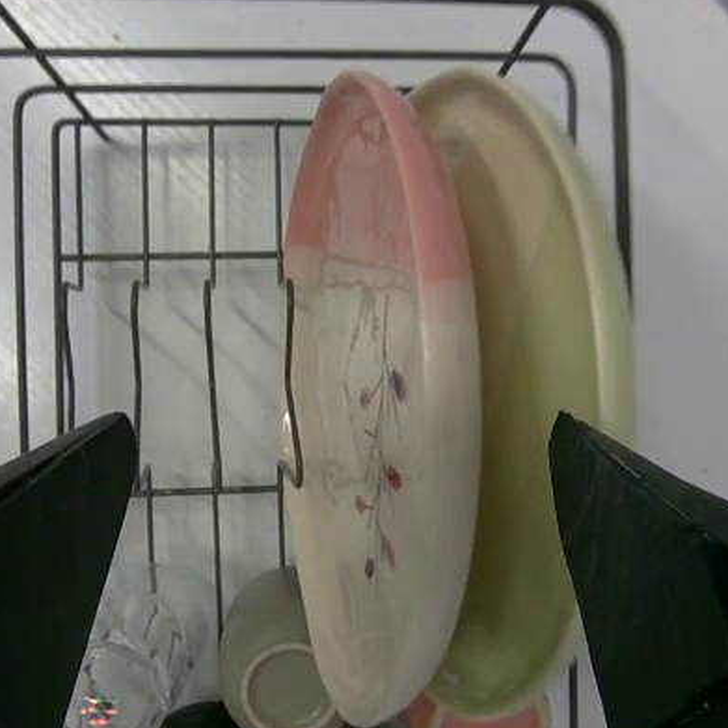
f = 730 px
1. Which half of the photo could be discarded by mistake without losing the part of the cream-green plate near (553, 367), right or left?
left
2. Which half of the photo should I crop off to keep the part of the cream-green plate near (553, 367), left or right?
left
